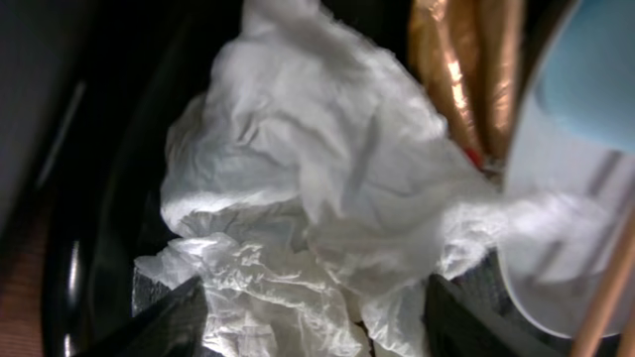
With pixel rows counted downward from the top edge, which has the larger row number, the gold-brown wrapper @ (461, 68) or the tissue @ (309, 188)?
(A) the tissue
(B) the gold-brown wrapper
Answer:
A
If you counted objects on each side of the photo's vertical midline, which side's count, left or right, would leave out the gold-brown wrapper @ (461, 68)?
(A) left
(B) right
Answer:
A
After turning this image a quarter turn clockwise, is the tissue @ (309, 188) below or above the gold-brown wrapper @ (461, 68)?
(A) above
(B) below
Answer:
A
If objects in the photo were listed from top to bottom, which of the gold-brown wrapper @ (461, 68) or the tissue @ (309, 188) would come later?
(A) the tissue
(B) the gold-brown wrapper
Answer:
A
